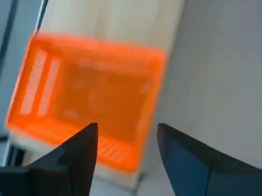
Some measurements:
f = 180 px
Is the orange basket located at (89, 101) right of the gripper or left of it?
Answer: left
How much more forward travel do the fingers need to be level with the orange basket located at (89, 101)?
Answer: ~13.1 cm
